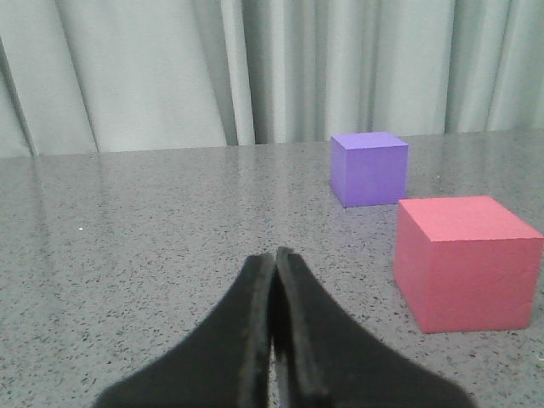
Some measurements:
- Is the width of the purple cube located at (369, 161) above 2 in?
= Yes.
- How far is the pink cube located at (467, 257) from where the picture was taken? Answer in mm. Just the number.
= 222
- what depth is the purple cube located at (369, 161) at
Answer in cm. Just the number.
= 39.7
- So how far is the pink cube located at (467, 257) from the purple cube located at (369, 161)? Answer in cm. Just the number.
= 18.5
